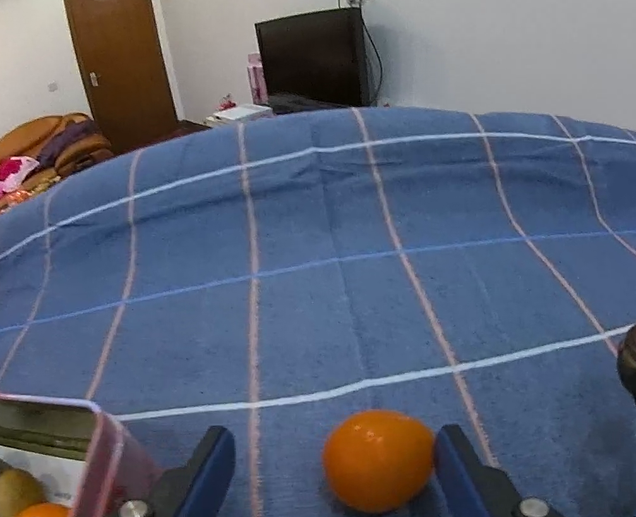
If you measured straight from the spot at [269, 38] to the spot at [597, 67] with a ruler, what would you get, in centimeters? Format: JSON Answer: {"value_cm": 146.6}
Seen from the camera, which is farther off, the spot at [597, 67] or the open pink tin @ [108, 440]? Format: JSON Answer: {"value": "spot at [597, 67]"}
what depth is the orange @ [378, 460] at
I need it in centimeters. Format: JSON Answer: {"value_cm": 10.0}
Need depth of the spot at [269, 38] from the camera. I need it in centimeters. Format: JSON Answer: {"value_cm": 169.5}
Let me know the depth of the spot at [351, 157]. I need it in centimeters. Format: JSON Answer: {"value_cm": 26.4}
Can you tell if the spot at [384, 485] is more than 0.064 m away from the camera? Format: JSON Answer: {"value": true}
